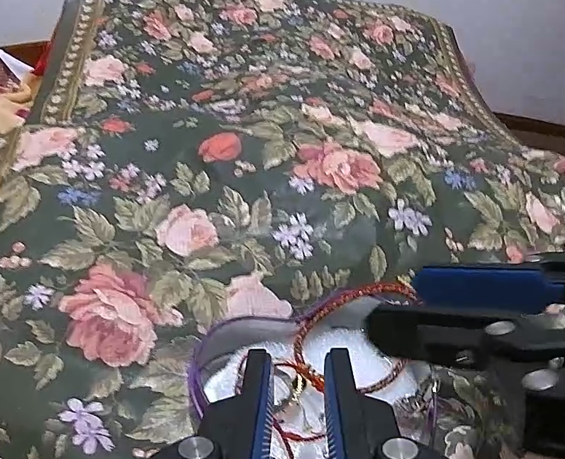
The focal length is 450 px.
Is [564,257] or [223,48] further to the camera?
[223,48]

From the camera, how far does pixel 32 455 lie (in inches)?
5.66

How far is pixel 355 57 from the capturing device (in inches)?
26.97

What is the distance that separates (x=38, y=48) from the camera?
0.80 meters

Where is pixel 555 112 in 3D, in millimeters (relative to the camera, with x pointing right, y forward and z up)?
(1432, 2000, 642)

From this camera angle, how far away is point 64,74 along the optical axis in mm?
486

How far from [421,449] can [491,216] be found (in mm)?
256

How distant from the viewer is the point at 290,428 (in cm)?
15.5

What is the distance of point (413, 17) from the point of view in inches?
32.54

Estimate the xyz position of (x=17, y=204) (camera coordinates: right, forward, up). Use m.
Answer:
(-0.163, 0.240, 0.017)

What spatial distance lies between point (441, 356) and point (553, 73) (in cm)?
227.6

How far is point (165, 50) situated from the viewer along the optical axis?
22.29 inches

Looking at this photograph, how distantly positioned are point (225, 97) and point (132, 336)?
37.2cm

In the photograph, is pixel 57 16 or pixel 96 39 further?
pixel 57 16

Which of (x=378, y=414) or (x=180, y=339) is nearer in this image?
(x=378, y=414)

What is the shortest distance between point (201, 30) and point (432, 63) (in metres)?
0.43

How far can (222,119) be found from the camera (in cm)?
32.7

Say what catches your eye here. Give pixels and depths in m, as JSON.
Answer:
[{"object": "heart-shaped tin", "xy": [206, 356], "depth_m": 0.165}, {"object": "floral bedspread", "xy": [228, 146], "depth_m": 0.290}]
